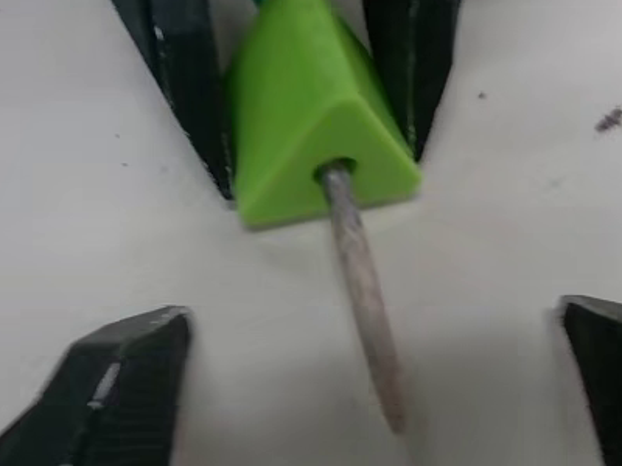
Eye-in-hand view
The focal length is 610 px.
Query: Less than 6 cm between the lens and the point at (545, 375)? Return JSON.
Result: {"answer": false}
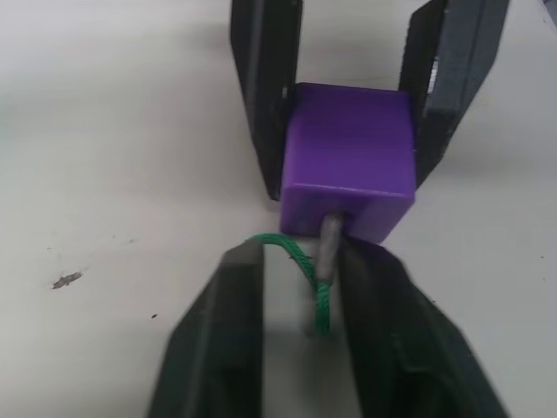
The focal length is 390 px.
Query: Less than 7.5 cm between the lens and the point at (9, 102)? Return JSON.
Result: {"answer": false}
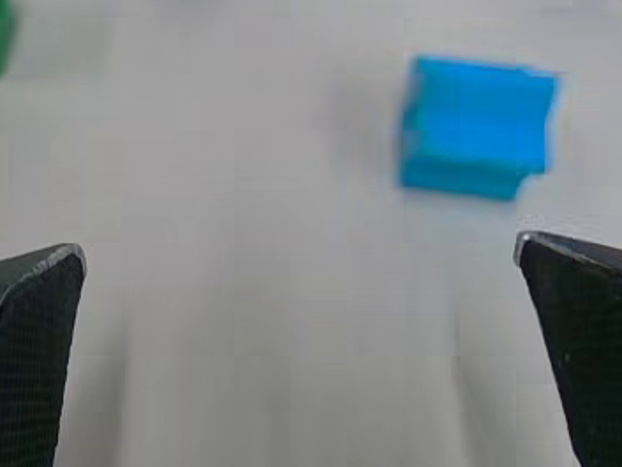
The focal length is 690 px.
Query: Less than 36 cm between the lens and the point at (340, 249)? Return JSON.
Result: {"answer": true}
